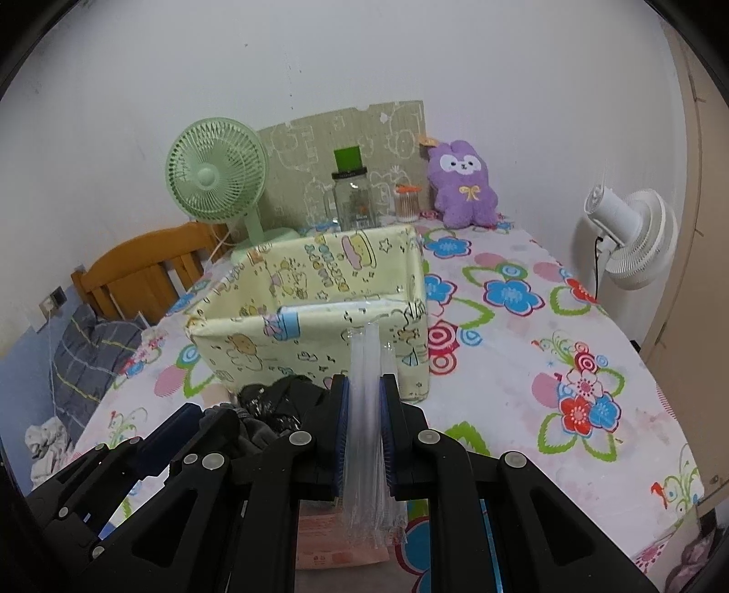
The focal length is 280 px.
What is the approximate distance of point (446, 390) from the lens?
227 millimetres

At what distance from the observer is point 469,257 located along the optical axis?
0.41 metres

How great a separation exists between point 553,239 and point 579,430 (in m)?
0.70

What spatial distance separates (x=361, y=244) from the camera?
0.982 feet

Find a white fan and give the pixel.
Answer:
(633, 237)

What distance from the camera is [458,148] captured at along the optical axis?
0.52m

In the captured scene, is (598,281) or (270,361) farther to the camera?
(598,281)

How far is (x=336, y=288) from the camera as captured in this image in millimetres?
330

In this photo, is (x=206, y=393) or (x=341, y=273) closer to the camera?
(x=206, y=393)

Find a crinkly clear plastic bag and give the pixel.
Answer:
(367, 410)

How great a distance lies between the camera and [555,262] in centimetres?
36.7

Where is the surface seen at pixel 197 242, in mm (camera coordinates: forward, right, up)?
(679, -469, 197)

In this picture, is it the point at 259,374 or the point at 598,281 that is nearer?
the point at 259,374

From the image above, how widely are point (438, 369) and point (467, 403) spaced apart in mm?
47

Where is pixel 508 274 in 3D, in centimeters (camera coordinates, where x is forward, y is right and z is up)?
(35.8, 20.7, 5.4)

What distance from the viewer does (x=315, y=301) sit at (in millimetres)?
344

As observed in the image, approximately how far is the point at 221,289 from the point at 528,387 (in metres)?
0.30

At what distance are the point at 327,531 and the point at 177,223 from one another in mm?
861

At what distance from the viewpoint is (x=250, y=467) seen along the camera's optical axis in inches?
2.65
